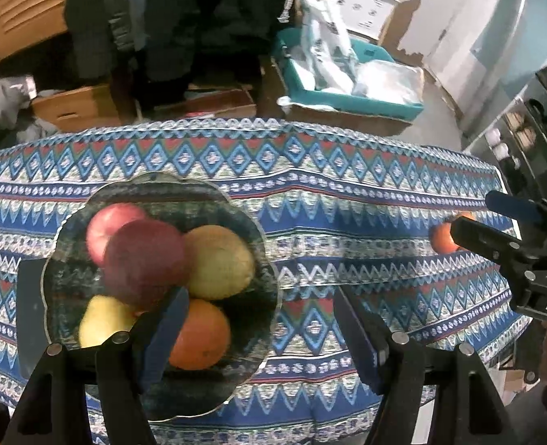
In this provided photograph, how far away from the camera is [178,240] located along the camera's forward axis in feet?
0.57

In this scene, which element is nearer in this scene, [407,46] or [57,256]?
[57,256]

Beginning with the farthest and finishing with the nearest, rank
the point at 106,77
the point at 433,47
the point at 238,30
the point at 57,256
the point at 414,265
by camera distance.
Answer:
the point at 433,47 > the point at 106,77 > the point at 238,30 > the point at 414,265 > the point at 57,256

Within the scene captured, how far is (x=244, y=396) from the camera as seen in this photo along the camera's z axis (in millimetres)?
203

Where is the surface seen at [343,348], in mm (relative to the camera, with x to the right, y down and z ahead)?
(74, 130, 228)

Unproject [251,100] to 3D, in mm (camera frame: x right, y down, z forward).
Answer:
(-58, -338, 630)

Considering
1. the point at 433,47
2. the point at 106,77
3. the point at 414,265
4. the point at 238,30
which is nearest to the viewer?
the point at 414,265

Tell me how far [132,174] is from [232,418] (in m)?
0.30

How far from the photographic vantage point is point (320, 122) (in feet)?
1.64

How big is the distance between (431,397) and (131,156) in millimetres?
502

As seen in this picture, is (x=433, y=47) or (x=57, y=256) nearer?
(x=57, y=256)

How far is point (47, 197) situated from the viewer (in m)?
0.23

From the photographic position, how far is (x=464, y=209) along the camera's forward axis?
1.258 ft

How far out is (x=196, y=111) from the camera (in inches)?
25.38

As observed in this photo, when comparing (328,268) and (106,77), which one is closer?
(328,268)

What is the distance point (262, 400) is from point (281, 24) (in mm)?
669

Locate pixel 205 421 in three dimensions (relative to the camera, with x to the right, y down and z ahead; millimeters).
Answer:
(-63, 196, 180)

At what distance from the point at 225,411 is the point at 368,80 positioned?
2.121 feet

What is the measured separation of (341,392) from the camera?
20.2cm

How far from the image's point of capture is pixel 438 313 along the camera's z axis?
287 mm

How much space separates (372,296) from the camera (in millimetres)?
269

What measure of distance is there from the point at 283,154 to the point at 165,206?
15.5 centimetres

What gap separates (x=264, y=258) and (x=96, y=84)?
0.70 metres
